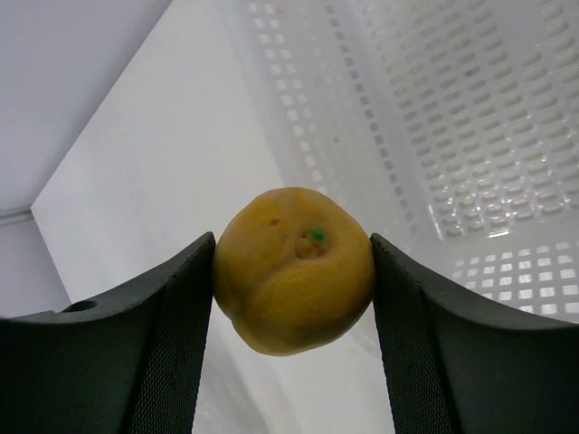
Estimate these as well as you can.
Q: Please report the distance between the lens and pixel (42,66). Answer in a sentence.
A: Pixel (42,66) appears at a camera distance of 414 mm.
Q: Need depth of pixel (402,29) from the camera. Answer in a sentence.
A: The estimated depth of pixel (402,29) from the camera is 248 mm.
Q: Quick one: pixel (332,296) or pixel (422,121), which is farther out from the camera? Answer in a sentence.
A: From the camera's viewpoint, the farther of pixel (422,121) and pixel (332,296) is pixel (422,121).
Q: Can you tell how far pixel (142,286) is from the camera? Answer in a sentence.
A: From the viewpoint of this photo, pixel (142,286) is 89 mm away.
Q: Distance between pixel (244,295) and pixel (402,29) please
Answer in a sentence.
A: distance from pixel (244,295) to pixel (402,29) is roughly 228 mm
Q: Need depth of pixel (273,195) from the camera. Answer in a sentence.
A: From the lens, pixel (273,195) is about 126 mm away.
Q: Depth reading at pixel (244,295)? Answer in a sentence.
A: Relative to the camera, pixel (244,295) sits at a depth of 113 mm.
